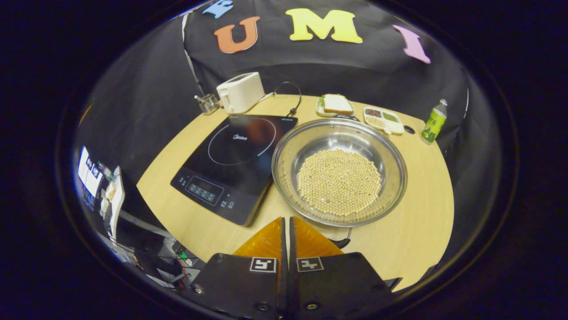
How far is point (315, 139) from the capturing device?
338mm

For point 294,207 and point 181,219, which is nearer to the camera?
point 294,207

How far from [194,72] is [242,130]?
2.327ft

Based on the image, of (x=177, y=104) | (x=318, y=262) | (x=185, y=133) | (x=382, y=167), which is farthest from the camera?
(x=177, y=104)

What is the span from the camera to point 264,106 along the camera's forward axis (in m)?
0.60

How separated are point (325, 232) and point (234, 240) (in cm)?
18.2

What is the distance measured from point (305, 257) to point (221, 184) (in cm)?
24.4

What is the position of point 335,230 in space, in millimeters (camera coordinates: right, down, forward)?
(97, 146, 237)

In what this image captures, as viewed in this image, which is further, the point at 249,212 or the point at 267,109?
the point at 267,109

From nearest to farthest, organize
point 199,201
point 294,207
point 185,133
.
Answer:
point 294,207, point 199,201, point 185,133

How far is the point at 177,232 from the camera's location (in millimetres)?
243

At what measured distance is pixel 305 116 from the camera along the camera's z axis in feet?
1.66

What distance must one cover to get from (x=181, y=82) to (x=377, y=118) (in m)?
1.00

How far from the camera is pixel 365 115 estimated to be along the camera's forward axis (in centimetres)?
45.0

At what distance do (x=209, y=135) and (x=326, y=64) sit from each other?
0.65 meters

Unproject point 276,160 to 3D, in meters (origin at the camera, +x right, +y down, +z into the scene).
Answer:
(-0.017, -0.007, 0.277)

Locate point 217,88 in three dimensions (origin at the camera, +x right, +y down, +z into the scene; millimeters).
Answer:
(-274, -344, 461)

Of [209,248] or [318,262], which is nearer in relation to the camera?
[318,262]

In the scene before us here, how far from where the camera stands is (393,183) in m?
0.23

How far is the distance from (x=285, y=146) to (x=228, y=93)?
0.39m

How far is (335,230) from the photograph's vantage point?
23.7 cm

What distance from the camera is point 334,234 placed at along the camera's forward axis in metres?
0.23

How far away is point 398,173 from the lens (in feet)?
0.76
